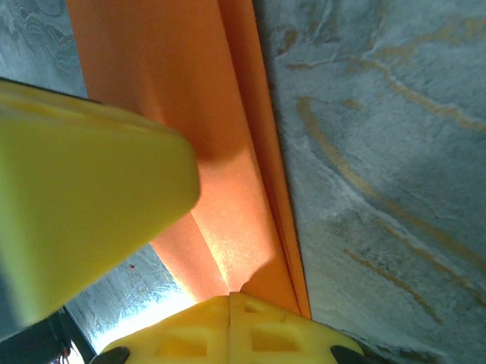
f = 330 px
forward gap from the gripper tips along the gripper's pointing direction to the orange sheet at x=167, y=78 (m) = 0.02
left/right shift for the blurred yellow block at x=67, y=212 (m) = left 0.03
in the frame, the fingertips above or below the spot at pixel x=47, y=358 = above
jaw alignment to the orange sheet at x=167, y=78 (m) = left 0.02 / up 0.06
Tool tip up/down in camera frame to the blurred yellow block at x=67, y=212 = up
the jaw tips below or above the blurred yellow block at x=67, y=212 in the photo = below
